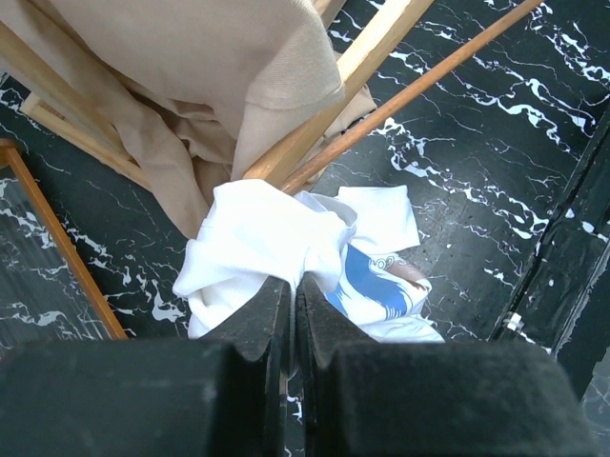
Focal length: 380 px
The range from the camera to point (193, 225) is 16.4 inches.
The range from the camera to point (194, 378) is 1.3 inches.
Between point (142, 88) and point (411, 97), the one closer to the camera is point (411, 97).
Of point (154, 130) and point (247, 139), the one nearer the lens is point (247, 139).
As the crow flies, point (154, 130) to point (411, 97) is 10.0 inches.
